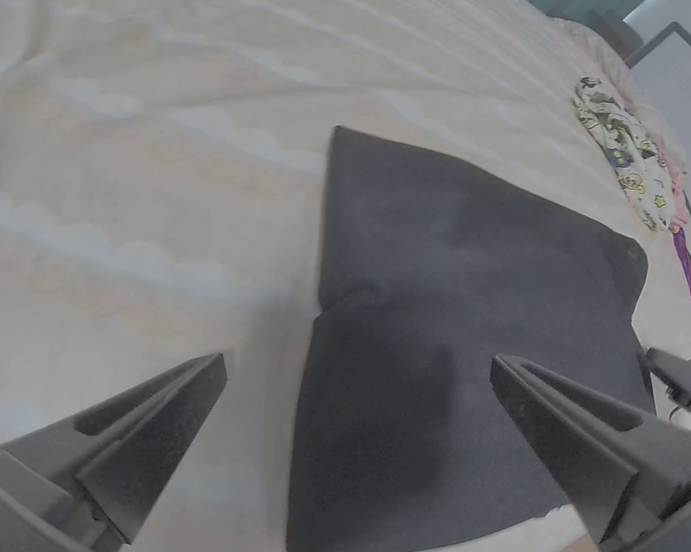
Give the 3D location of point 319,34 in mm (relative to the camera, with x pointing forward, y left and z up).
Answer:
(187, 23, 196)

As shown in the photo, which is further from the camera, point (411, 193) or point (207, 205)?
point (411, 193)

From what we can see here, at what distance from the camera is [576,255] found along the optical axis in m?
0.18

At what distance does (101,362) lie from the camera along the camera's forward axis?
0.313 feet

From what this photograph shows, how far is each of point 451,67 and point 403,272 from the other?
0.26 meters

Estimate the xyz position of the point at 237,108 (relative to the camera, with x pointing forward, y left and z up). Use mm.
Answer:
(142, 63, 93)

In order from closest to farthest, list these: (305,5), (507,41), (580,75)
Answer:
(305,5) < (507,41) < (580,75)

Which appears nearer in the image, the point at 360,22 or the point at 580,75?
the point at 360,22

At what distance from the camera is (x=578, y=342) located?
0.528 feet

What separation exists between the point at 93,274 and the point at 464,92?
31.3 centimetres

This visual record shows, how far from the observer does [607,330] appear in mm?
177

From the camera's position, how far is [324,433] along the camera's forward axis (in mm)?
105

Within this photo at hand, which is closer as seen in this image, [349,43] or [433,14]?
[349,43]

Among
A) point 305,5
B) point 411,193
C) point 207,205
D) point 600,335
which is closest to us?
point 207,205

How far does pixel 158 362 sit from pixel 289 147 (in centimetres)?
12.3

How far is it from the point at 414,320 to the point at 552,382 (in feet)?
0.20

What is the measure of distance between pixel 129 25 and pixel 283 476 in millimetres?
278

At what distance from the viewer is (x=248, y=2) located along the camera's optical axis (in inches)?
6.72

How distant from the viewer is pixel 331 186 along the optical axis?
5.52 inches

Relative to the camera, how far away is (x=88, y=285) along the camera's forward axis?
0.327ft

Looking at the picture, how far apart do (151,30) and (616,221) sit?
53.8cm

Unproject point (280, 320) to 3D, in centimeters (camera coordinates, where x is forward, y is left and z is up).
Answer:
(12.8, 2.8, -2.0)

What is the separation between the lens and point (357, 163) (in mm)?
148
